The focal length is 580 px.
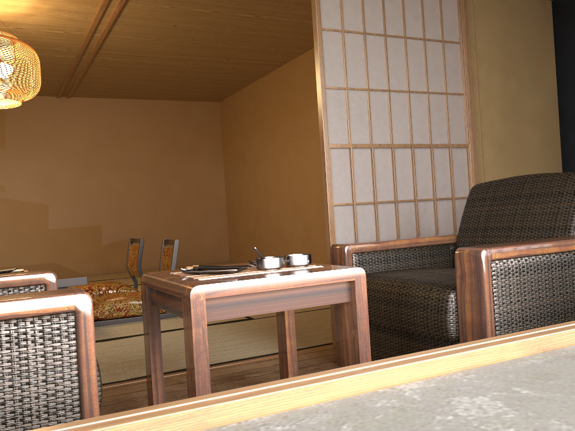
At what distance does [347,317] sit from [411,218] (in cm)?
253

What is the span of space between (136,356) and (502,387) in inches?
90.5

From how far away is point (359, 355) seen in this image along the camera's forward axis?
168cm

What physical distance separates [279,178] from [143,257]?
2.50 m

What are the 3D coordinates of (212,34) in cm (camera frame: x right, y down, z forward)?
(-74, -179, 568)

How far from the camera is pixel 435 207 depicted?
10.5 ft

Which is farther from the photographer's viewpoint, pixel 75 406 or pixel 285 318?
pixel 285 318

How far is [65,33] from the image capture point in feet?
17.5

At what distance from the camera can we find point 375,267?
8.13 ft

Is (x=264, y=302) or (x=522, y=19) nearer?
(x=264, y=302)

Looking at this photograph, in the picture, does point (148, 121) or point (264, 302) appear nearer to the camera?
point (264, 302)

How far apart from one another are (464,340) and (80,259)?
23.0ft

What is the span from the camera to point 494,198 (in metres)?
2.54

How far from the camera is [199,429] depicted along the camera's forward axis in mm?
798

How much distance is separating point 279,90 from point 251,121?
92 cm

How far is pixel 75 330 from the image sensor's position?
1210mm

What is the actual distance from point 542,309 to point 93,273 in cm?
712

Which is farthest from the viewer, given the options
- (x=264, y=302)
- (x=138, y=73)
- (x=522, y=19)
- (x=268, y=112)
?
(x=268, y=112)

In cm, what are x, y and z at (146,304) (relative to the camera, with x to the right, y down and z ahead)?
(-46, 29, 187)

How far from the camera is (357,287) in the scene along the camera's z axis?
169 cm

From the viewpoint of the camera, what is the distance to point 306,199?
6.71 meters

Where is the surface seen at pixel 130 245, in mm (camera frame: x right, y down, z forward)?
(-1491, 280, 5421)

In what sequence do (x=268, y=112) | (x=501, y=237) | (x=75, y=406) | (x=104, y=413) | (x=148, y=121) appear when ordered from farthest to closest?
(x=148, y=121)
(x=268, y=112)
(x=501, y=237)
(x=104, y=413)
(x=75, y=406)
